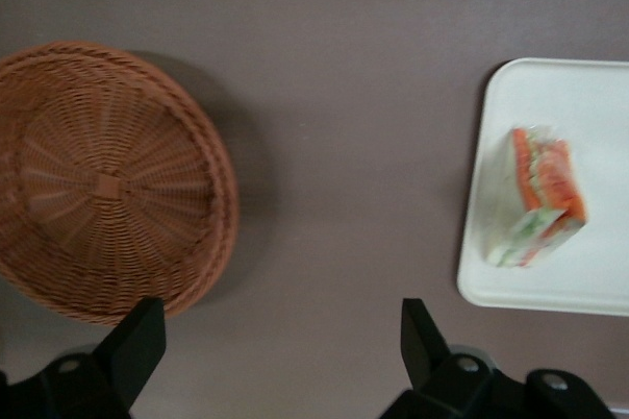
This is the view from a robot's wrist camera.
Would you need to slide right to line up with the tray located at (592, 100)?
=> Yes
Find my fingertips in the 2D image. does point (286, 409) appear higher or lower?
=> Point (286, 409) is lower in the 2D image.
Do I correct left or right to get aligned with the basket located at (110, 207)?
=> Pretty sure it's left.
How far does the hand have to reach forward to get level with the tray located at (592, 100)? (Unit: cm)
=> Estimated 24.1 centimeters.
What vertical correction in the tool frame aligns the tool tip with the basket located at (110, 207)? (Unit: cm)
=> Shift 3.1 centimeters down.
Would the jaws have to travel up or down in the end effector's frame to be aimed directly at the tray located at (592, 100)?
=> The gripper should go up.
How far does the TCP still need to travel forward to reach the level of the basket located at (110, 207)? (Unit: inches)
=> 11.0 inches in the pointing direction.
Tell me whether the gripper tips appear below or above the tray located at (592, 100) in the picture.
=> In the picture, the gripper tips are below the tray located at (592, 100).
